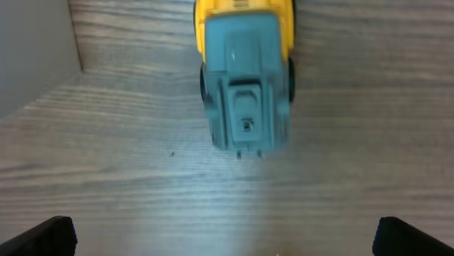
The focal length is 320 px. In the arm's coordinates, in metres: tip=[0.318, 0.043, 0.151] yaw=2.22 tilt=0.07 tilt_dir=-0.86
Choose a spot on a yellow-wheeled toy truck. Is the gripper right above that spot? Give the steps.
Yellow-wheeled toy truck: pixel (245, 5)
Spot straight below the gripper: (232, 116)
Error right in the image ≈ 0.005 m
Error up in the image ≈ 0.056 m
Image right, in the arm's axes = (cos(yaw), sin(yaw)) = (cos(2.22), sin(2.22)) = (-0.605, 0.797)
Image up, in the arm's axes = (-sin(yaw), cos(yaw)) = (-0.797, -0.605)
Move = error right * image right + error up * image up = 0.005 * (-0.605, 0.797) + 0.056 * (-0.797, -0.605) = (-0.048, -0.030) m
Target = tip + move = (0.318, 0.043) + (-0.048, -0.030) = (0.270, 0.013) m
Length of the move = sqrt((-0.048)^2 + (-0.030)^2) = 0.057 m
Lined up (within 0.02 m)? 0.057 >= 0.02, so no
